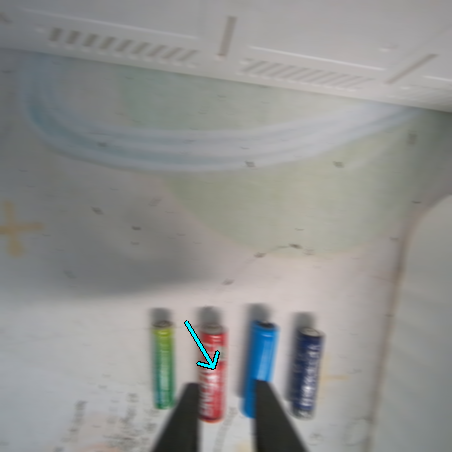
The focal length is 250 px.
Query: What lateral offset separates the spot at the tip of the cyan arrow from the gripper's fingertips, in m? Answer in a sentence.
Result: The left/right displacement of the spot at the tip of the cyan arrow relative to the tool tip is 0.007 metres to the left.
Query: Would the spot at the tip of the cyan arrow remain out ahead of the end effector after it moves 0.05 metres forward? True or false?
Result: false
